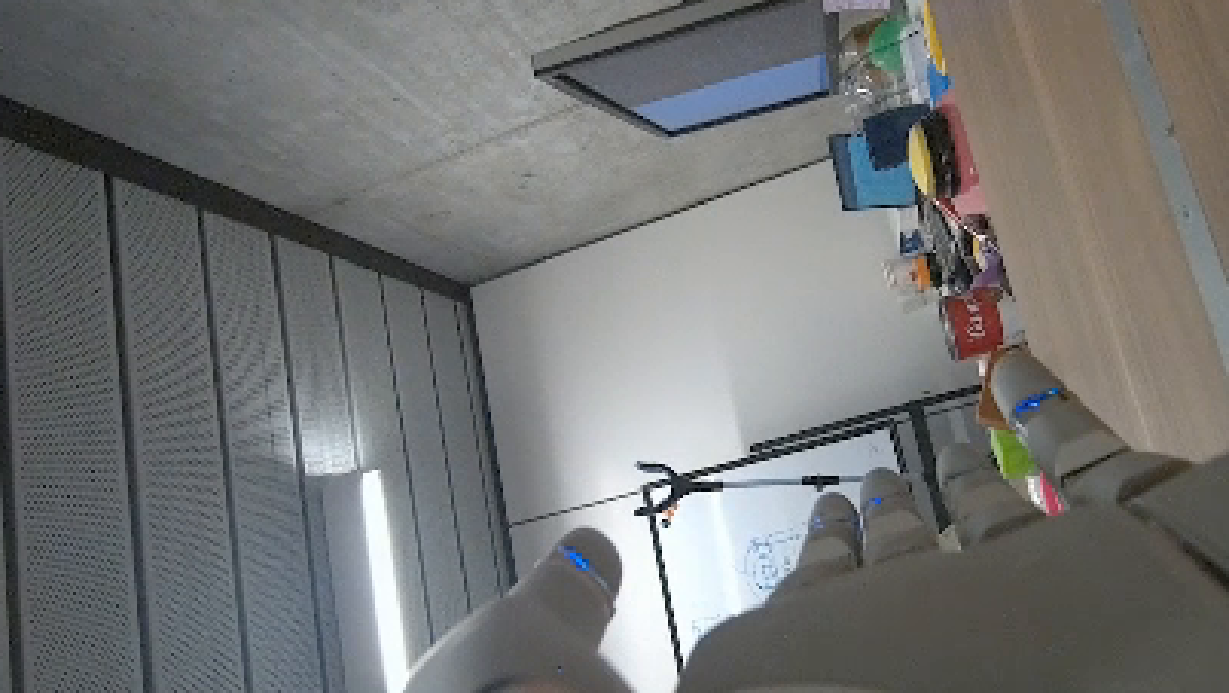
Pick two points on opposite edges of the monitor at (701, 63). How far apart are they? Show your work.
Physical size ≈ 35.1 cm
Opposite edges: (580, 97), (833, 28)
Size in pixels = sqrt((833 - 580)^2 + (97 - 28)^2) = 262 px
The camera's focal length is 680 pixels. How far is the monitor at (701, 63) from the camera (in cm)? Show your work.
Distance = focal length * physical size / size in pixels = 680 * 35.1 / 262 = 91.1 cm
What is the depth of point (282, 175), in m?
1.755
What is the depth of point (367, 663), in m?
1.725
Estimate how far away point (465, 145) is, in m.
1.819
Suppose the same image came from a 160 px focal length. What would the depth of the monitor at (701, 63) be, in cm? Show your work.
Distance = focal length * physical size / size in pixels = 160 * 35.1 / 262 = 21.4 cm
